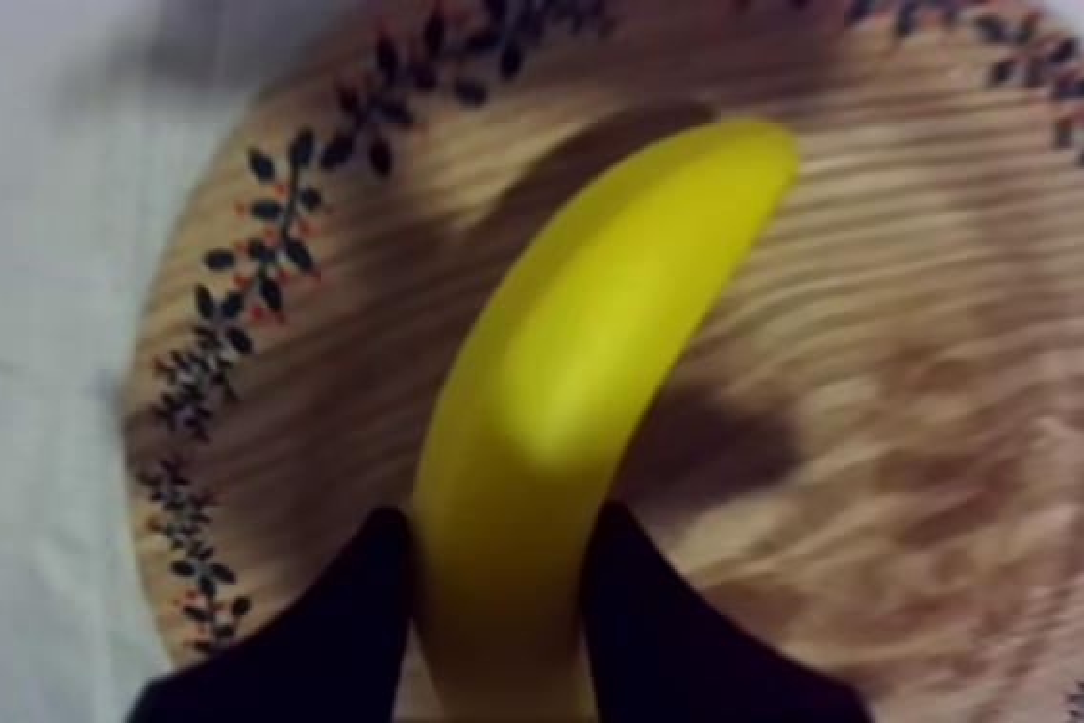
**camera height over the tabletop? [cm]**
15.9 centimeters

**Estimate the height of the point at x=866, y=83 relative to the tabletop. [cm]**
0.0 centimeters

